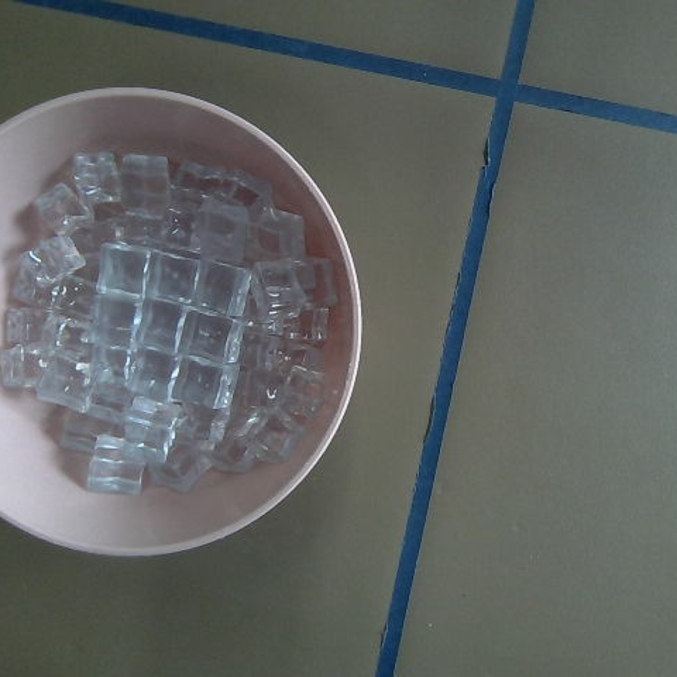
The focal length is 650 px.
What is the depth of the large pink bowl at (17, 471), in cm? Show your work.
True size ~ 20.1 cm
Opposite edges: (162, 90), (162, 552)
Size in the image = 552 - 90 = 462 px
Distance from the camera = focal length * true size / size in the image = 650 * 20.1 / 462 = 28.3 cm
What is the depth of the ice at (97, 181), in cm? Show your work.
True size ~ 2.3 cm
Opposite edges: (97, 154), (97, 202)
Size in the image = 202 - 154 = 48 px
Distance from the camera = focal length * true size / size in the image = 650 * 2.3 / 48 = 31.1 cm
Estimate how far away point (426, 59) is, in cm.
37.0
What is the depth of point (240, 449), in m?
0.328
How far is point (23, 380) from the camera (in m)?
0.330
